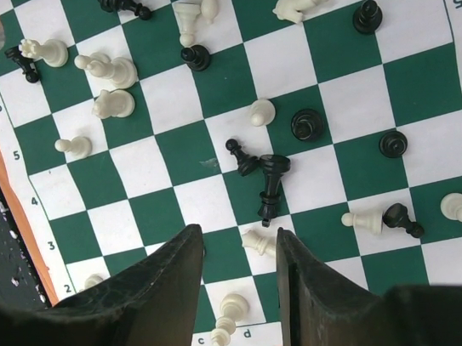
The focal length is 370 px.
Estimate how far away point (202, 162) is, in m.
0.24
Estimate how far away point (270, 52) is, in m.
0.22
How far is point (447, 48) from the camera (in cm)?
19.7
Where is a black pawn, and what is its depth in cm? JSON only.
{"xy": [395, 218], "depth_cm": 21.6}
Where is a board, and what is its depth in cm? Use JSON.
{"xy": [407, 78], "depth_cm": 20.5}
